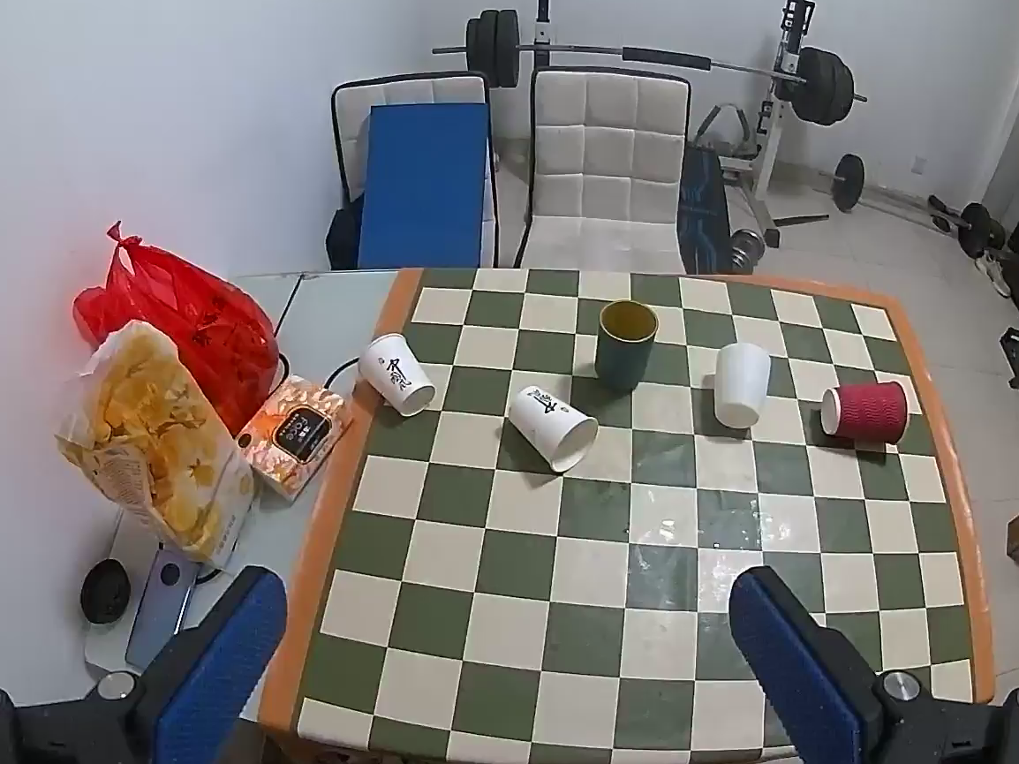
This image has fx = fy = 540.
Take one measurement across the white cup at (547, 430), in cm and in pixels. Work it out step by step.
Real size ≈ 10.6 cm
Opposite edges: (509, 408), (586, 452)
Apparent size = √((586 − 509)² + (452 − 408)²) = 89 px
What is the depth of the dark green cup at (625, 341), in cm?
68.5
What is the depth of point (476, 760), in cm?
44.3
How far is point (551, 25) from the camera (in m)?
1.84
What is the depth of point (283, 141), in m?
0.98
